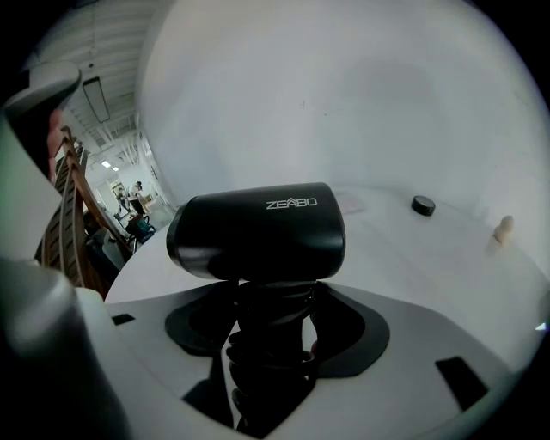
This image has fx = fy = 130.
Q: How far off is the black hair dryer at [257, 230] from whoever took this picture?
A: I'd say 81 millimeters.
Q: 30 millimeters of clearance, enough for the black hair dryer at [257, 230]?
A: nope
